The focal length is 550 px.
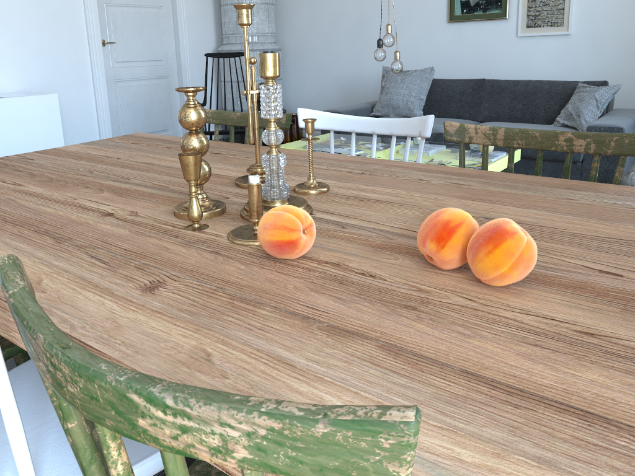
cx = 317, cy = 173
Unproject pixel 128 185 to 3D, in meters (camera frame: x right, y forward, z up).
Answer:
(-0.46, 1.32, -0.03)

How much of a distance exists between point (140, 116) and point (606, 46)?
4.36m

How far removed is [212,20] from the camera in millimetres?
6201

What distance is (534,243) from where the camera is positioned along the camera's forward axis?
69 centimetres

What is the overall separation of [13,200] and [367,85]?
4.85 m

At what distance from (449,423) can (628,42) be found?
468 centimetres

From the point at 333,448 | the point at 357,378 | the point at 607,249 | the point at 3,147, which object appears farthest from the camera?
the point at 3,147

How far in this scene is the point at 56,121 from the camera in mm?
4304

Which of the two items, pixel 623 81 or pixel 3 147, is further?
pixel 623 81

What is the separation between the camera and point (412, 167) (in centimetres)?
140

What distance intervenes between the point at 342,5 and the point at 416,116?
176 cm

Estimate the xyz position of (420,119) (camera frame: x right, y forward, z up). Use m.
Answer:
(0.28, 1.48, 0.14)

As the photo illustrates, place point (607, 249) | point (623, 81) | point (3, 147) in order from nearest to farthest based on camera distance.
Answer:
point (607, 249), point (3, 147), point (623, 81)

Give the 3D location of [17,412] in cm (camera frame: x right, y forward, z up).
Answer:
(-37, 67, -29)

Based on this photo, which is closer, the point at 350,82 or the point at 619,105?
the point at 619,105

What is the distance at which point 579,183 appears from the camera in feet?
3.92

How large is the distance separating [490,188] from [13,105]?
12.8 feet

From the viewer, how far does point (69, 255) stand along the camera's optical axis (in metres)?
0.86

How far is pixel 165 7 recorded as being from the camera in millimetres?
5733

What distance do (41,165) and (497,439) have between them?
59.9 inches

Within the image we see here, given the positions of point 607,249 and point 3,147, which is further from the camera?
point 3,147

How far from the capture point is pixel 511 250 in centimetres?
68

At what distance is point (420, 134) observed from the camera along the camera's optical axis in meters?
1.47
